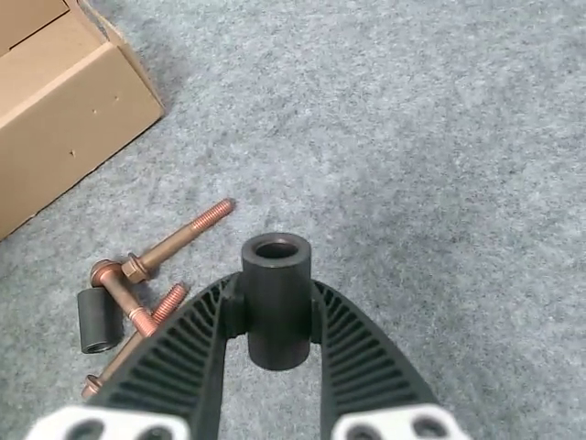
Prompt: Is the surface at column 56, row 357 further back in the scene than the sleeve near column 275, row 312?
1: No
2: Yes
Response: 2: Yes

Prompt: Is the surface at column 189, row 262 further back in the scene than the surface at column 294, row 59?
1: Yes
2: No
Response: 2: No

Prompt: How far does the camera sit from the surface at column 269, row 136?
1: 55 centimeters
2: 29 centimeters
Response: 2: 29 centimeters

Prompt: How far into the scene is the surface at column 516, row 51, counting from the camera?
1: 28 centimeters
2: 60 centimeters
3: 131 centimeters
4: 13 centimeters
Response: 1: 28 centimeters

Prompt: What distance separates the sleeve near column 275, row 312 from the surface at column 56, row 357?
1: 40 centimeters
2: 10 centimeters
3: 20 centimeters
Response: 3: 20 centimeters

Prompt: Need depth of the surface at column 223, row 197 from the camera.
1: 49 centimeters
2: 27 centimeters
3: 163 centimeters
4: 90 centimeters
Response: 2: 27 centimeters

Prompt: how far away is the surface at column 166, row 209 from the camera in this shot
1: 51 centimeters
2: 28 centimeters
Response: 2: 28 centimeters

